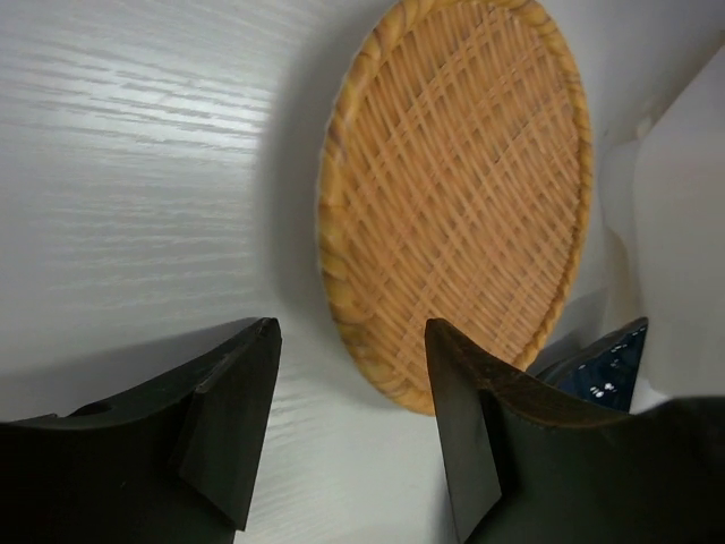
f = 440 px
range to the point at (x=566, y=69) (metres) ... 0.20
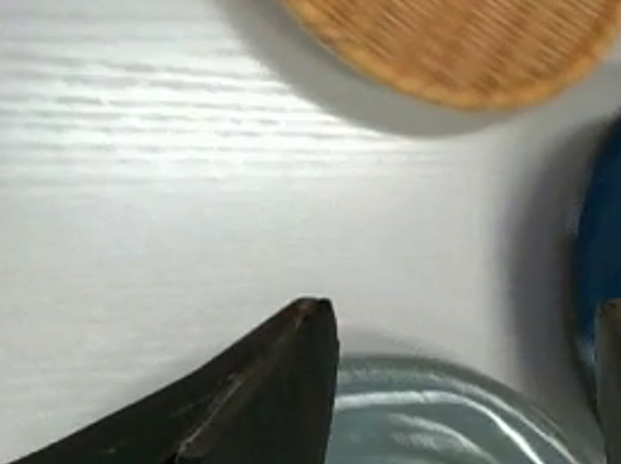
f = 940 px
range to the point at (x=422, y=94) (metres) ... 0.31
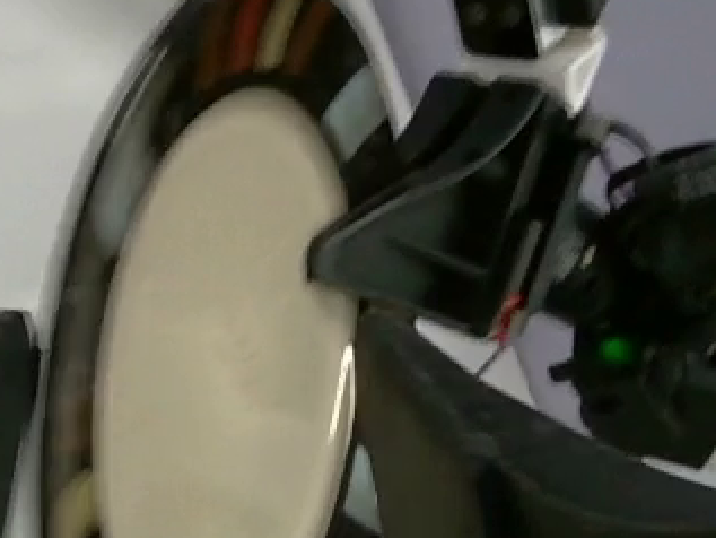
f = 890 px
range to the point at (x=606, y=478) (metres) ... 0.08
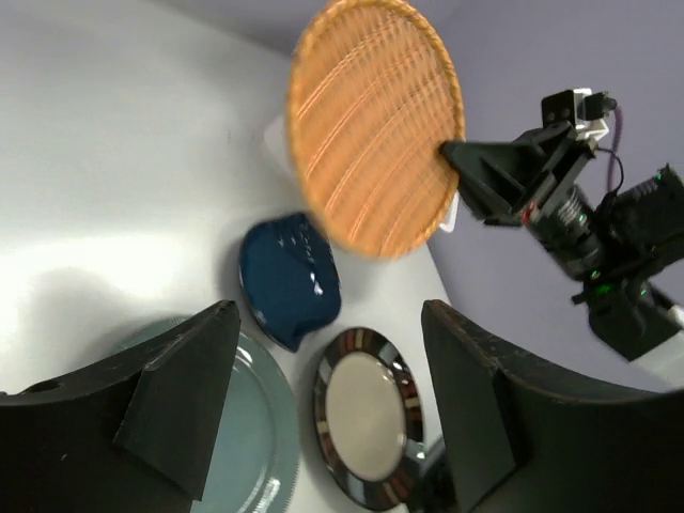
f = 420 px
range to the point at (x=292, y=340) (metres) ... 0.46
